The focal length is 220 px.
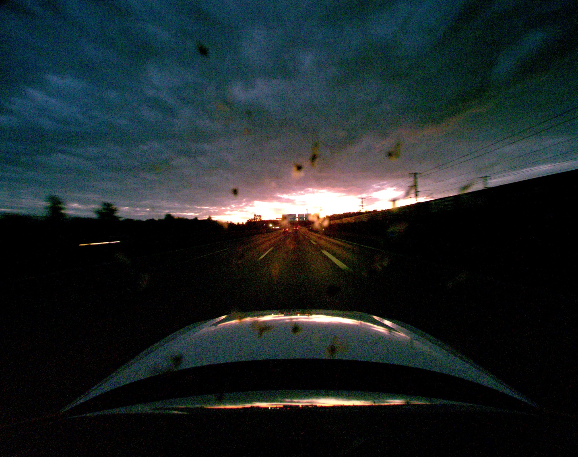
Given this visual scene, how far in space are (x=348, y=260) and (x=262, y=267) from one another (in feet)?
12.7

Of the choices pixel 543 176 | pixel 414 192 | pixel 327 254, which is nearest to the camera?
pixel 327 254

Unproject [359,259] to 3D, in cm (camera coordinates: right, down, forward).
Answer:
(302, 146, 987)

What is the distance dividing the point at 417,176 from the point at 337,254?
52331mm

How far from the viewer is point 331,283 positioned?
5812mm

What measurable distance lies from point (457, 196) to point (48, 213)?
63314mm

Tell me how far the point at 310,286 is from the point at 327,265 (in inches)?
120

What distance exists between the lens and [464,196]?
27215mm

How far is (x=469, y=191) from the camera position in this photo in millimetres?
26242

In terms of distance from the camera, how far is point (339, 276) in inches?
262

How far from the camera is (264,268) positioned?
8158 mm

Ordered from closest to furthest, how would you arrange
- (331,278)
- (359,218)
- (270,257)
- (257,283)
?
(257,283), (331,278), (270,257), (359,218)

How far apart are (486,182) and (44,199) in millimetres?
100193

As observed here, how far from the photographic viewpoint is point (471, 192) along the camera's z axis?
26.0m

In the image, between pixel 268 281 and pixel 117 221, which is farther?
pixel 117 221

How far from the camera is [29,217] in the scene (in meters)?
32.3

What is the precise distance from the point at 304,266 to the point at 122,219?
59903mm

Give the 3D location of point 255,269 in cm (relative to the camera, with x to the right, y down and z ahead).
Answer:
(-140, 154, 800)

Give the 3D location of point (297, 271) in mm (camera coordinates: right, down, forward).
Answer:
(142, 1504, 7435)

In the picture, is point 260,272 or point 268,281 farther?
point 260,272

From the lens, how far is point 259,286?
5.70m

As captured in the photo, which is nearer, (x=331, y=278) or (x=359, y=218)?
(x=331, y=278)

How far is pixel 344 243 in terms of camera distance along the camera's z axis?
65.4 feet
